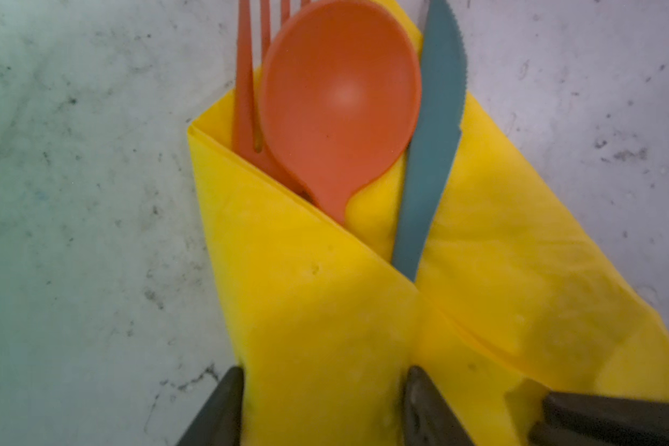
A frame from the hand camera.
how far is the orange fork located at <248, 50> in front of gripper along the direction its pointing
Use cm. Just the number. 4.9
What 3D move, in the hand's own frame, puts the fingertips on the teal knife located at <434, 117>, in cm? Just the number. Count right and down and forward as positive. [3.0, -5.9, 3.3]
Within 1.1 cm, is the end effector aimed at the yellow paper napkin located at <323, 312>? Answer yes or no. No.
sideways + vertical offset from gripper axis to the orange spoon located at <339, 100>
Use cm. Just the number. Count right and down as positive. [0.4, -6.4]
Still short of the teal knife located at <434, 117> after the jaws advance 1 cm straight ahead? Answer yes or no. Yes.
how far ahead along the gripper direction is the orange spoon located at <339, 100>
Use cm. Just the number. 3.0
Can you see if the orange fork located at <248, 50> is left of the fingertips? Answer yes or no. Yes.
